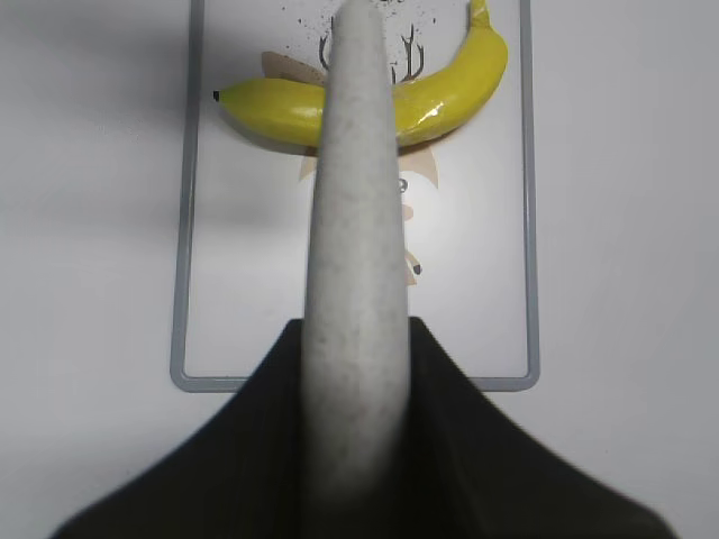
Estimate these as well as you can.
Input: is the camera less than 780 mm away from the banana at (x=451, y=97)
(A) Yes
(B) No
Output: A
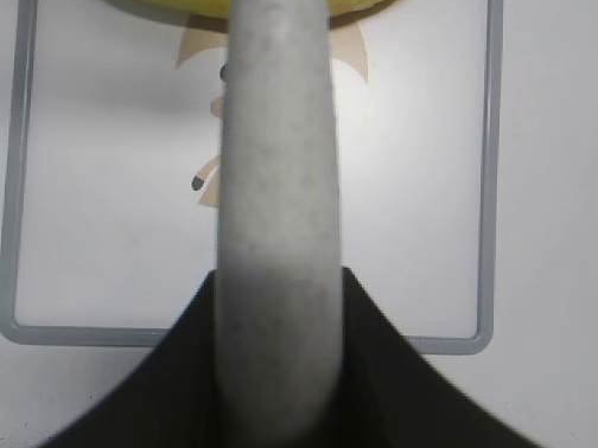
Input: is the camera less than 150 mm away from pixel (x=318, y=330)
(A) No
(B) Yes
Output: B
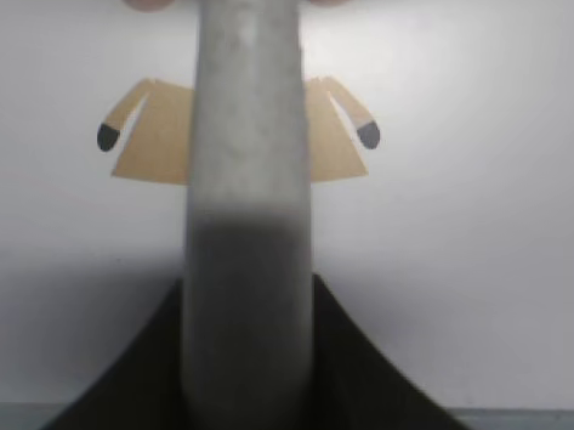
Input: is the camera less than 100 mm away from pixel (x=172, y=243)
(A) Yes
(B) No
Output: B
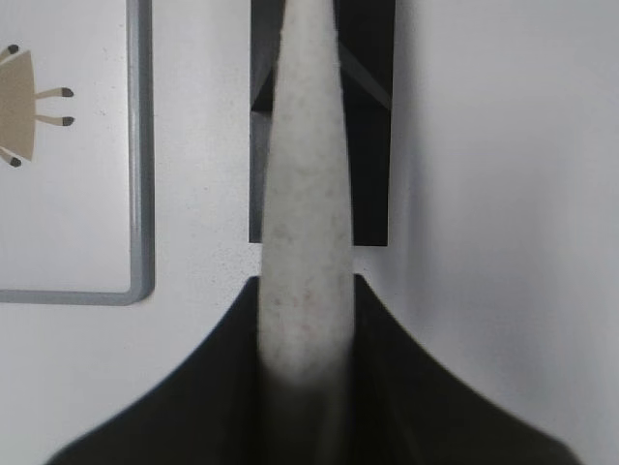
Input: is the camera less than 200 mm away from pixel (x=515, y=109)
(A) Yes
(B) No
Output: B
